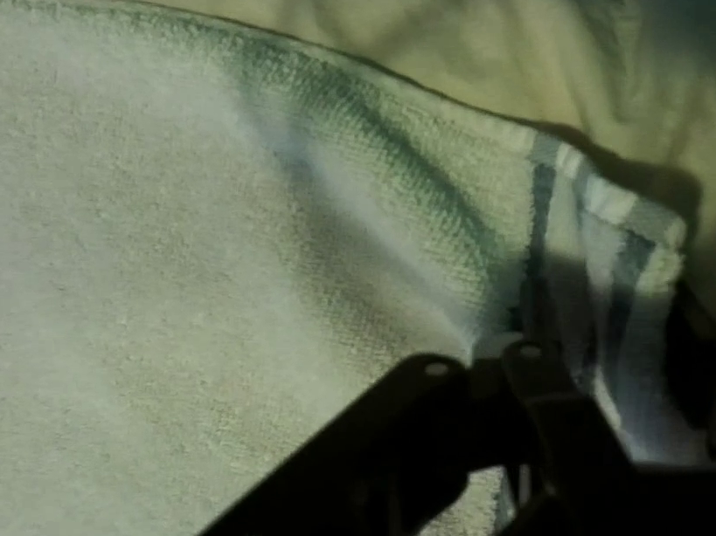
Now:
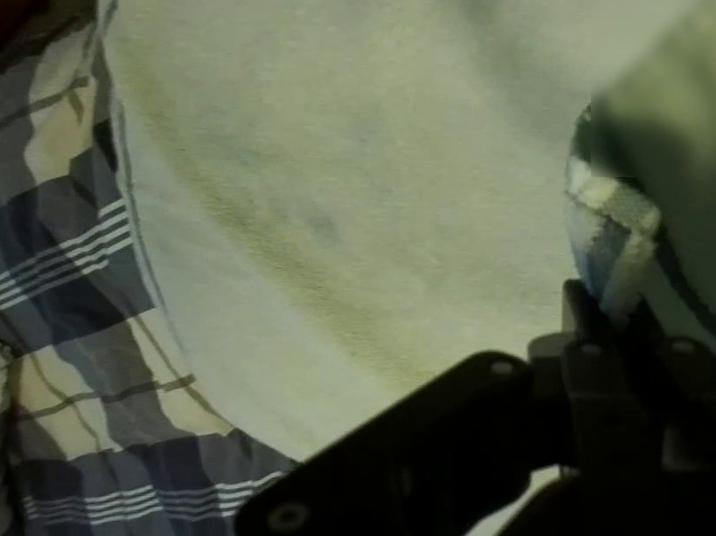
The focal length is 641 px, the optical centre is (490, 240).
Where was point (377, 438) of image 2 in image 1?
on the gripper
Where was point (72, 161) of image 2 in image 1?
out of view
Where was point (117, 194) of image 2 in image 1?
out of view
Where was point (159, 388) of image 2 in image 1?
out of view
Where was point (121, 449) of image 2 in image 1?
out of view
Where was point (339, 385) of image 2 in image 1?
out of view
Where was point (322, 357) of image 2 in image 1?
out of view
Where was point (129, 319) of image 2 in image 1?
out of view
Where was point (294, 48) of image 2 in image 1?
out of view
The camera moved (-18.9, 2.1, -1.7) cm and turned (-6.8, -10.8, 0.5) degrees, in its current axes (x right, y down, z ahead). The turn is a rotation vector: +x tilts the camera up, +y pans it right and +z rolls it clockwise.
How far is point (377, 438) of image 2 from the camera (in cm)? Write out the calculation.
Same point in image 1: it moves with the camera, so can't triangulate
Depth by eye ≈ 9.9 cm
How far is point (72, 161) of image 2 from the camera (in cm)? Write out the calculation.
Same point in image 1: out of view, so can't triangulate
Depth by eye ≈ 56.2 cm
